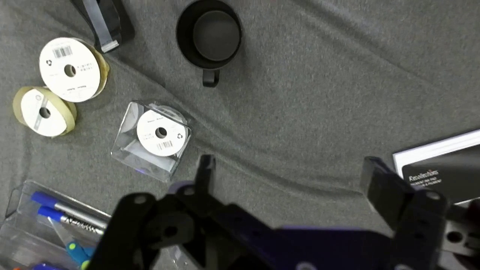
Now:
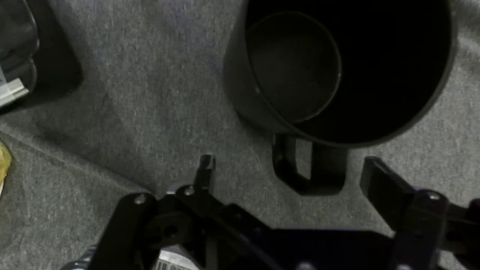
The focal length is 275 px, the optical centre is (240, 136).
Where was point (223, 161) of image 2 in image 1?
[194, 76]
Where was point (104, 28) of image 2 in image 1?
[143, 12]
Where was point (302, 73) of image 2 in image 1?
[223, 38]
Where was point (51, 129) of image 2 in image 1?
[123, 56]
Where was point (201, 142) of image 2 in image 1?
[184, 66]
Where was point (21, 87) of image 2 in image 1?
[116, 43]
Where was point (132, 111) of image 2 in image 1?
[155, 50]
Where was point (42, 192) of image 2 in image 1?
[121, 83]
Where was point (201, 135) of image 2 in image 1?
[184, 63]
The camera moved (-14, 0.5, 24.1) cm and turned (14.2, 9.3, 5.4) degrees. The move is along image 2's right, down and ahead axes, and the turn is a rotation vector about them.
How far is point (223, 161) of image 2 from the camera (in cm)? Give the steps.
In image 1: (194, 76)
Lens distortion: small
Without the rotation = (194, 76) rotated by (-14.2, -9.3, -5.4) degrees = (145, 151)
Disparity in x = 145 − 223 = -78 px
Pixels from centre = 145 − 240 = -95 px
Depth = (focal length × move right − pixels from centre × move ahead) ÷ disparity = (275 × (-14) − (-95) × 24.1) ÷ (-78) = (-3850 − (-2289.5)) ÷ (-78) = -1560.5 ÷ (-78) = 20.0 cm
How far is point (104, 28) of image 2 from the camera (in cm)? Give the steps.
In image 1: (143, 12)
Lens distortion: small
Without the rotation = (143, 12) rotated by (-14.2, -9.3, -5.4) degrees = (90, 93)
Disparity in y = 93 − 28 = 65 px
Pixels from centre = 93 − 136 = -43 px
Depth = (focal length × move down − pixels from centre × move ahead) ÷ disparity = (275 × 0.5 − (-43) × 24.1) ÷ 65 = (137.5 − (-1036.3)) ÷ 65 = 1173.8 ÷ 65 = 18.1 cm
